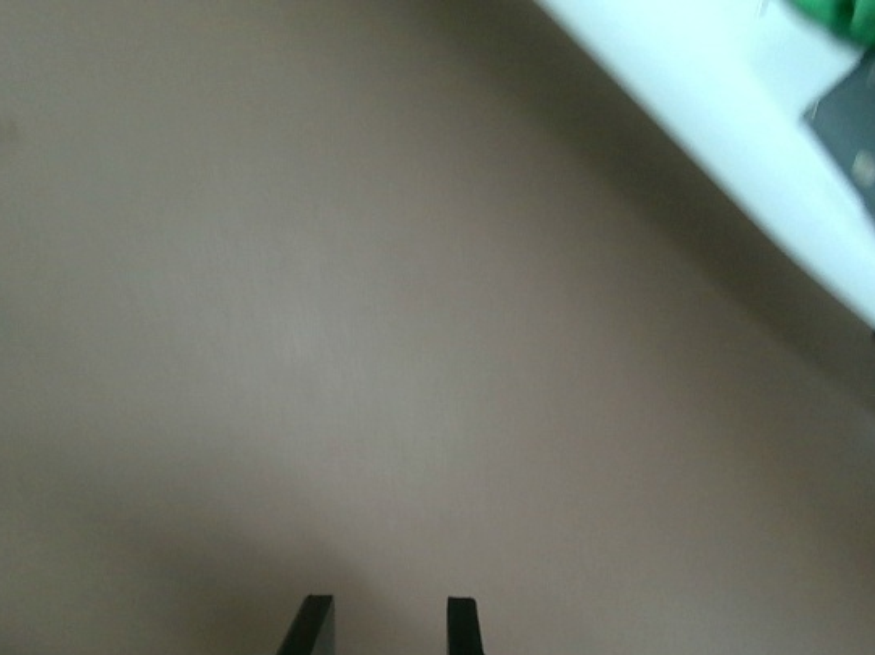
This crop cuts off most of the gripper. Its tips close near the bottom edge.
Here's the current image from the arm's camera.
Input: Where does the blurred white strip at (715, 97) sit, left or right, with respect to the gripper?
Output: right
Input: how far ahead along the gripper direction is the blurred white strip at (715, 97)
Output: 264 mm more.
